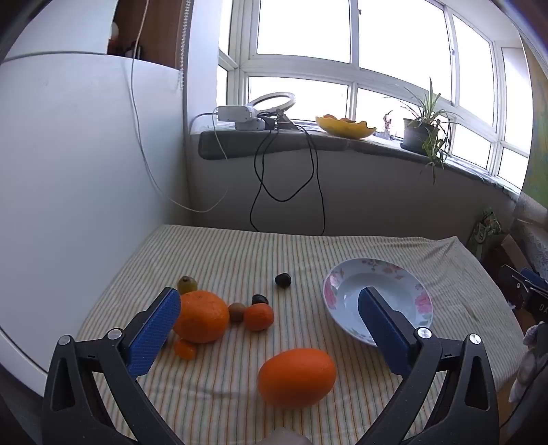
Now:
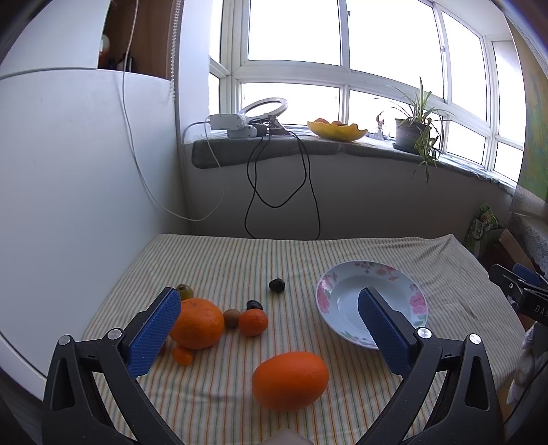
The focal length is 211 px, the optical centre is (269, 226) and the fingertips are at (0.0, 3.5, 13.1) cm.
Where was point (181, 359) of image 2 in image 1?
[183, 354]
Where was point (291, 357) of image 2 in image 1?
[298, 354]
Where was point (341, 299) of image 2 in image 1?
[348, 296]
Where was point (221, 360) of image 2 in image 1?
[225, 355]
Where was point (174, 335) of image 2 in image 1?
[177, 328]
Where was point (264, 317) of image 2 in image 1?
[270, 312]
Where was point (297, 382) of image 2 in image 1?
[306, 378]
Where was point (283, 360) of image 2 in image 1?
[289, 357]
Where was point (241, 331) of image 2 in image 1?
[246, 326]
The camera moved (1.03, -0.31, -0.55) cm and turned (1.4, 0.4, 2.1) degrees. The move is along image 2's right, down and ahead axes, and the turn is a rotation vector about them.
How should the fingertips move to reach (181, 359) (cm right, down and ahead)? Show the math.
Match in image 1: (183, 354)
Lens distortion: too large to triangulate
Depth ≈ 19.8 cm
Right of the camera ≈ -10.6 cm
Down from the camera ≈ 15.9 cm
Offset = (right, down, depth) − fingertips = (-10.6, 15.9, 19.8) − (0.0, 3.5, 13.1) = (-10.6, 12.4, 6.7) cm
Would the fingertips close on that exact spot? no
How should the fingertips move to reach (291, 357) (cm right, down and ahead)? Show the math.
Match in image 1: (298, 354)
Lens distortion: too large to triangulate
Depth ≈ 16.8 cm
Right of the camera ≈ 2.1 cm
Down from the camera ≈ 12.3 cm
Offset = (right, down, depth) − fingertips = (2.1, 12.3, 16.8) − (0.0, 3.5, 13.1) = (2.1, 8.8, 3.7) cm
Would the fingertips close on that exact spot? no
